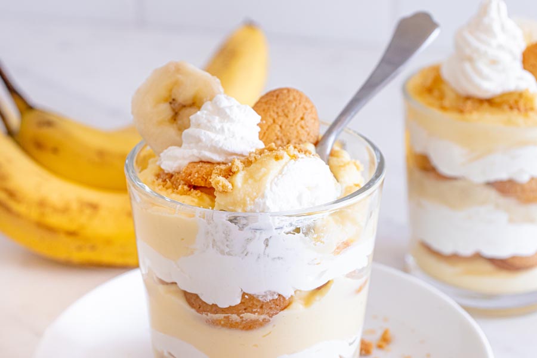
**Question:** How far back from the lens is the metal spoon?
**Answer:** 15.6 in

**Question:** By how much does the camera's distance to the surface at (407, 295) exceed its distance to the glass rim located at (294, 212)?
**Answer:** 3.9 in

**Question:** What's the z-distance of the surface at (212, 169) from the camera?
**Answer:** 13.2 in

**Question:** In terms of distance from the camera, does the banana slice located at (170, 102) exceed the ripe yellow banana located at (76, 149)? (Y/N)
**Answer:** N

**Question:** distance from the metal spoon located at (384, 71) to the surface at (407, 295)?
**Answer:** 3.4 in

**Question:** Say whether the surface at (431, 162) is located less than 32 in from the camera that shot this. (Y/N)
**Answer:** Y

**Question:** How far into the scene is the surface at (302, 242), counting from the camera?
**Answer:** 12.7 in

